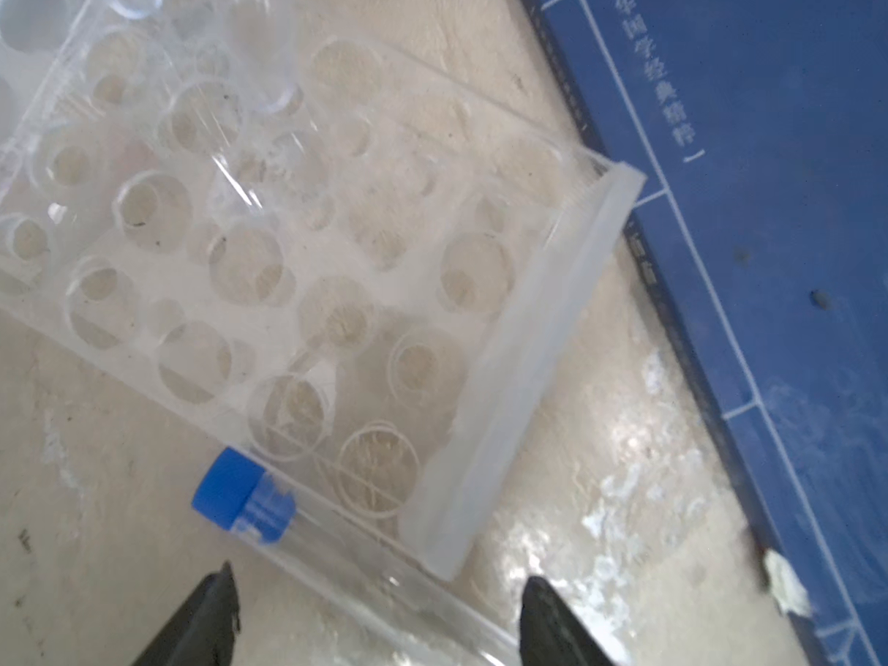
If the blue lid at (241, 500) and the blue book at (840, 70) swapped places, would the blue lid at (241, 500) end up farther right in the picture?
Yes
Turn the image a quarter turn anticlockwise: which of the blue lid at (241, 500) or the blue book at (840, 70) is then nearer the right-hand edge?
The blue lid
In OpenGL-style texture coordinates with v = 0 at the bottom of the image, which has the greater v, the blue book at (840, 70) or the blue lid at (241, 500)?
The blue book
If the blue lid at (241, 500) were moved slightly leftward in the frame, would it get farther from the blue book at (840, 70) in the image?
Yes
